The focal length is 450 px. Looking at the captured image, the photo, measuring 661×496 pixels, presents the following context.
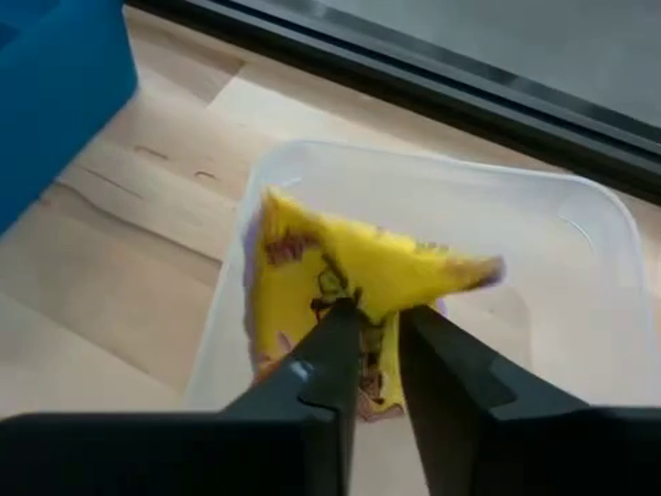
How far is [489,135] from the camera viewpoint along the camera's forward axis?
241 millimetres

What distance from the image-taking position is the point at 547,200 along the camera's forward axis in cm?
15.7

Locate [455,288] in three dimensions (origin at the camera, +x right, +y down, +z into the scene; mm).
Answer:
(26, 8, 92)

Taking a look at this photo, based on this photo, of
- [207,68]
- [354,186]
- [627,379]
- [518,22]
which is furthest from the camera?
[518,22]

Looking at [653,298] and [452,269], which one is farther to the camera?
[653,298]

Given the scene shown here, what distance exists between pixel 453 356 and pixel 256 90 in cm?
22.3

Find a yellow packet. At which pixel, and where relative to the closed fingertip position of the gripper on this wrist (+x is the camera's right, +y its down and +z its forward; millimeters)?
(332, 262), offset (-14, -15, -7)

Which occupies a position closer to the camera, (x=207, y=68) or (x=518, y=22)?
(x=207, y=68)

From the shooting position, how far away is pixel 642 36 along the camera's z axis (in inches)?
61.36

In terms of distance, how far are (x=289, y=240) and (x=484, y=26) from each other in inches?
69.19

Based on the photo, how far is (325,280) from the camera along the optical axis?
0.106 meters

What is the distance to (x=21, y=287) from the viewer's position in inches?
8.02

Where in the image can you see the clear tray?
(568, 276)

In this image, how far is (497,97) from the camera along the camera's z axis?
0.236 metres

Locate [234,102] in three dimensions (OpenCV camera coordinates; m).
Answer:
(-0.054, -0.082, 0.256)

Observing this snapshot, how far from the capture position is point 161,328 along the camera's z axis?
195mm

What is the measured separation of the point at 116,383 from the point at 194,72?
17.9cm

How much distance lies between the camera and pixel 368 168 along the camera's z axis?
9.23 inches
